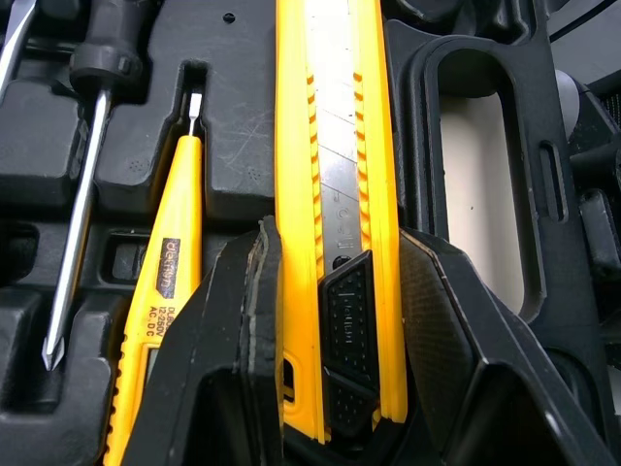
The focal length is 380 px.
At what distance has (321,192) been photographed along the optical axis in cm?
9.7

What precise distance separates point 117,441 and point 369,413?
0.191 feet

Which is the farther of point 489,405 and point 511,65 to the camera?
point 511,65

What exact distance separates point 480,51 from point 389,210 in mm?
70

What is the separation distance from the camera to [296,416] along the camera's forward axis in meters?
0.088

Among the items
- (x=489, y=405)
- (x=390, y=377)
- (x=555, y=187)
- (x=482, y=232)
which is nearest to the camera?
(x=489, y=405)

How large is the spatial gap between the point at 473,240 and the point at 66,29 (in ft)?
0.496

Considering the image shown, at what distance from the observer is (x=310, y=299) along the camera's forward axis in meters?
0.089

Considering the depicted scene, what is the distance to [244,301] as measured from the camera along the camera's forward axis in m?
0.064

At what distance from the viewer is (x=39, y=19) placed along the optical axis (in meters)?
0.118

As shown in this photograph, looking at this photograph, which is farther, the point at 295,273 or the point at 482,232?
the point at 482,232

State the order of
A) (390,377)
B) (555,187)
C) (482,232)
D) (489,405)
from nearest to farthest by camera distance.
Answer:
(489,405) → (390,377) → (555,187) → (482,232)

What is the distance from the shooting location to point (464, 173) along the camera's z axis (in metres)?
0.141

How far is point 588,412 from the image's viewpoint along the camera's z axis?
0.100 metres

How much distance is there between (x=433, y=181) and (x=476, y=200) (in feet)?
0.135

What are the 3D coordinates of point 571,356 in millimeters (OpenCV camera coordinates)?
(70, 33, 101)

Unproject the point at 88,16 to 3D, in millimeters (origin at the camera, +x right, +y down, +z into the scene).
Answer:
(-69, -67, 119)

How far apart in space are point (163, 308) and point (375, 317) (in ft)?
0.171

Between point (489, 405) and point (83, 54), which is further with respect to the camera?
point (83, 54)

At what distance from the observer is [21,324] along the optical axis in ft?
0.304

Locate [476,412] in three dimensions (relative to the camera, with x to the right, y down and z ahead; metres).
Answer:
(0.027, 0.029, 0.061)

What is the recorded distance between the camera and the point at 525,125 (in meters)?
0.116

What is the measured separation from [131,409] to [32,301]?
0.038 meters
